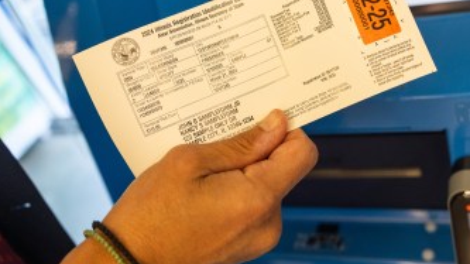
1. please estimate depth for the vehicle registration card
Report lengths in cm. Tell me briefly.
That's 50 cm.
